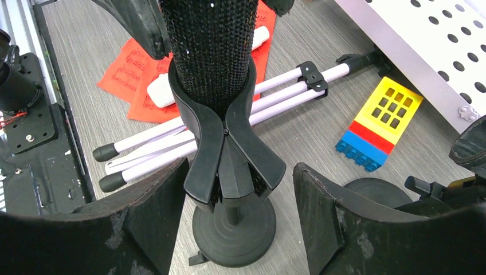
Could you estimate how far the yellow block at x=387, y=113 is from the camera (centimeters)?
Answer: 36 cm
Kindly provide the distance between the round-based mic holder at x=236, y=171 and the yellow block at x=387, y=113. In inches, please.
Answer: 13 in
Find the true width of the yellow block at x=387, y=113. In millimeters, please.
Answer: 63 mm
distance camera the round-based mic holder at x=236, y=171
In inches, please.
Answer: 5 in
